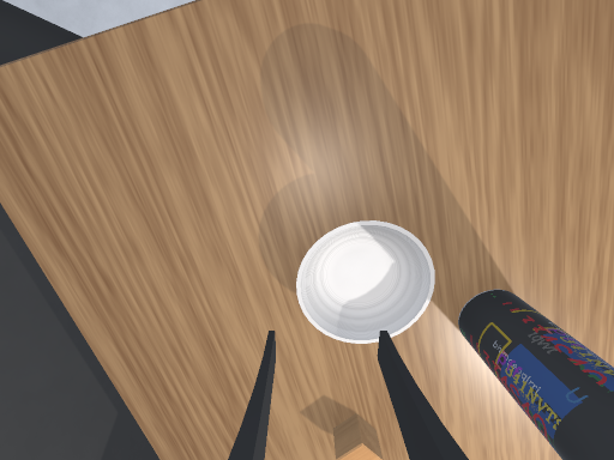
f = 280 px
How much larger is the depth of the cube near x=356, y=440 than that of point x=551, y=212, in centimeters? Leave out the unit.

3.9

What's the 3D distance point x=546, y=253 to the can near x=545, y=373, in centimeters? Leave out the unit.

10.3

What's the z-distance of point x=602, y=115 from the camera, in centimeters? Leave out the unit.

18.5

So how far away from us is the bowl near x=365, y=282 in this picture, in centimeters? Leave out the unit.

21.9

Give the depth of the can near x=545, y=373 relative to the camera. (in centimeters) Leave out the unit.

15.3

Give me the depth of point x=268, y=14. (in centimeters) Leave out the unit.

16.7

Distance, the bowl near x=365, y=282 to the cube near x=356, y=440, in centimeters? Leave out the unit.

14.6

